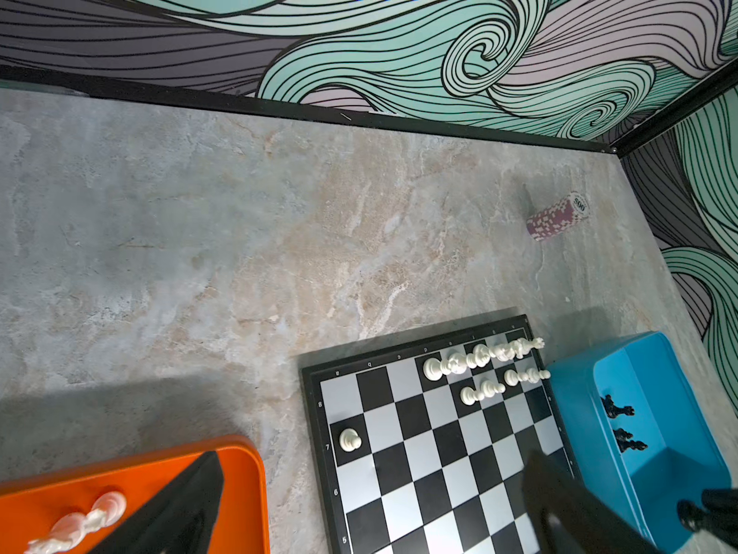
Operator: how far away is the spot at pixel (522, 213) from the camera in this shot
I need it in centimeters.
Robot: Approx. 47.1 centimeters.
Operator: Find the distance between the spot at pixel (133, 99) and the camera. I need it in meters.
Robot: Approx. 0.320 meters.
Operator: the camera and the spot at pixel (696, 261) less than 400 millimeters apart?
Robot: No.
